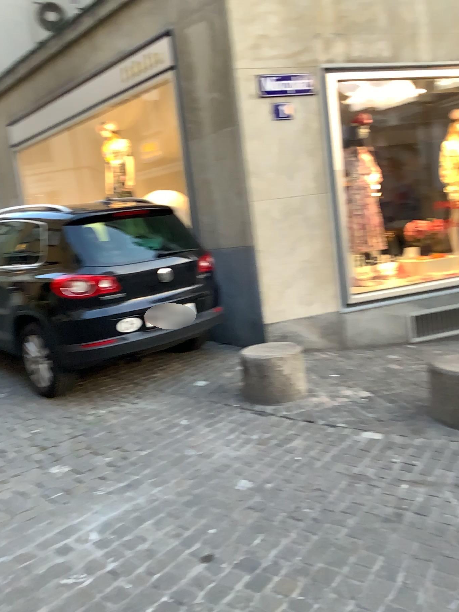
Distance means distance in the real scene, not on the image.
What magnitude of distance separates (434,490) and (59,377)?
3.15m

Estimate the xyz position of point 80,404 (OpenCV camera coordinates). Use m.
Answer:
(-1.22, 0.81, 4.40)

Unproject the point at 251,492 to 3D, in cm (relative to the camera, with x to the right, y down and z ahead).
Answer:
(12, 100, 289)

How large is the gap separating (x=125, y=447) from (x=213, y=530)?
1142 mm

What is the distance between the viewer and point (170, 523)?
103 inches

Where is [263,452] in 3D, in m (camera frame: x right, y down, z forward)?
(0.21, 0.91, 3.36)

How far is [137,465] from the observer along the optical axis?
325 centimetres

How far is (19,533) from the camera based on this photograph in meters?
2.59

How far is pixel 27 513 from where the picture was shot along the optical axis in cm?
277

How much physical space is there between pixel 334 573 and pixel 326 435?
4.59 feet

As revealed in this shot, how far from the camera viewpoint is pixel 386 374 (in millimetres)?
4692

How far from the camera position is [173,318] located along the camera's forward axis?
4.68 metres

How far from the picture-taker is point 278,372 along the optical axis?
4115 mm

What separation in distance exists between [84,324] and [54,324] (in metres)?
0.27

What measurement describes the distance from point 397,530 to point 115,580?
127 cm

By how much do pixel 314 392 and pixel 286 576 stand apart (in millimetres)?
2252

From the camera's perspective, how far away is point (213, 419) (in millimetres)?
3920

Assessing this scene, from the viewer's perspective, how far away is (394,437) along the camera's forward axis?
347cm
